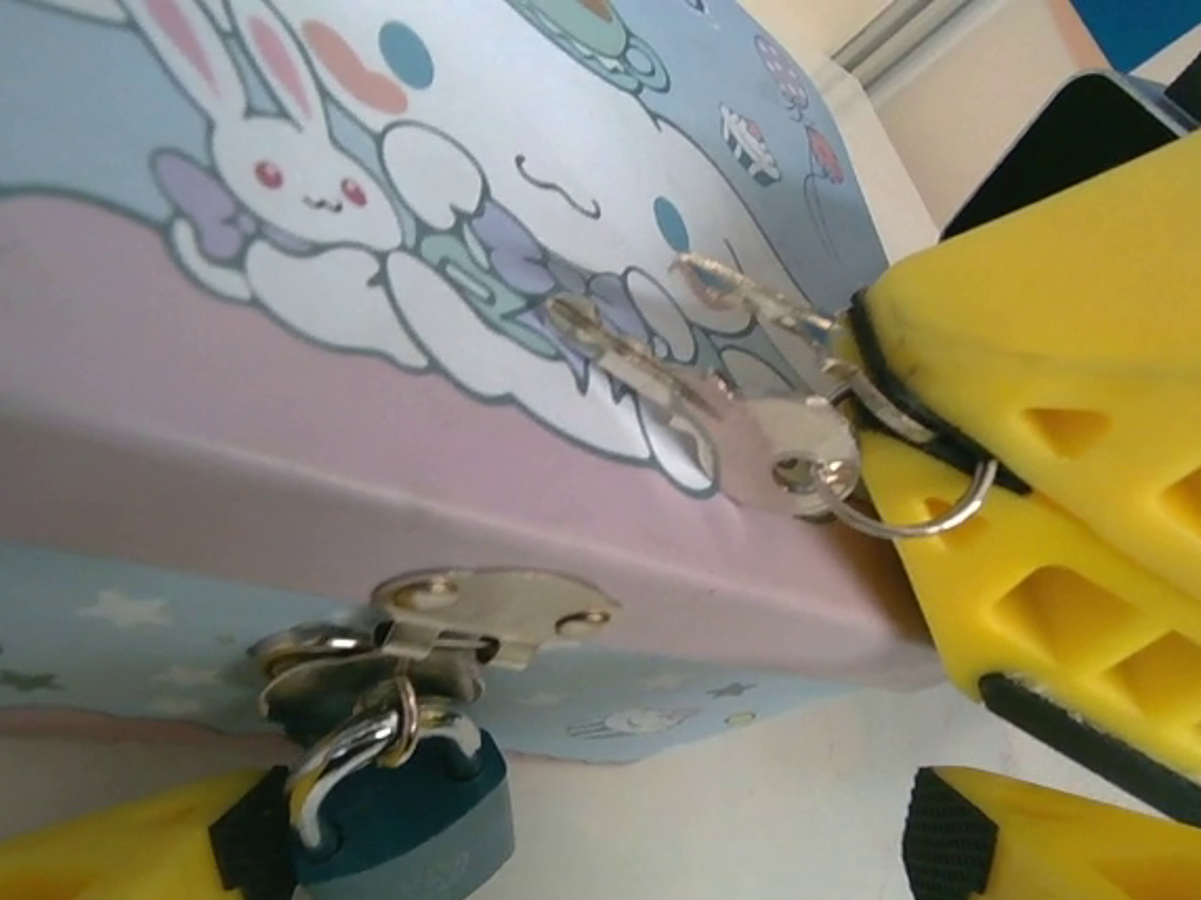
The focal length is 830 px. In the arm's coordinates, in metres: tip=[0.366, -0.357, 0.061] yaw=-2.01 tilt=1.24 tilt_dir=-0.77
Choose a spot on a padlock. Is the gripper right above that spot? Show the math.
Padlock: pixel (395, 840)
Spot straight below the gripper: (521, 831)
Gap right in the image ≈ -0.018 m
Gap up in the image ≈ -0.005 m
Image right, in the arm's axes = (cos(yaw), sin(yaw)) = (cos(-2.01), sin(-2.01)) = (-0.425, -0.905)
Image up, in the arm's axes = (-sin(yaw), cos(yaw)) = (0.905, -0.425)
Move = gap right × image right + gap up × image up = -0.018 × (-0.425, -0.905) + (-0.005) × (0.905, -0.425) = (0.003, 0.018) m
Goal = tip + move = (0.366, -0.357) + (0.003, 0.018) = (0.369, -0.339) m
Distance to move = √(0.003² + 0.018²) = 0.018 m
Lined up (within 0.02 m)? 0.018 < 0.02, so yes
